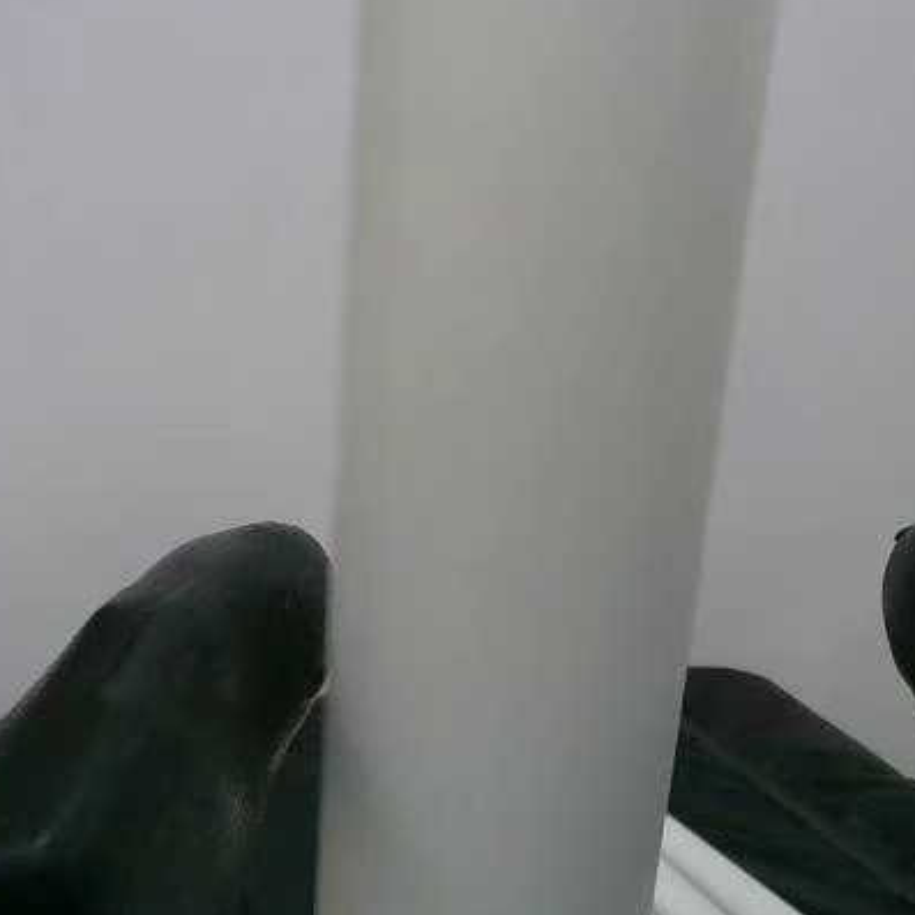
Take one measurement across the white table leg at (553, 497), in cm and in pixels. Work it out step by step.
Real span ≈ 3.6 cm
Edges: (339, 487), (709, 505)
Span in the image = √((709 - 339)² + (505 - 487)²) = 370 px
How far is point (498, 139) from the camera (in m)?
0.073
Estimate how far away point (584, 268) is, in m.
0.075
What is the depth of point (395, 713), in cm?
8.3
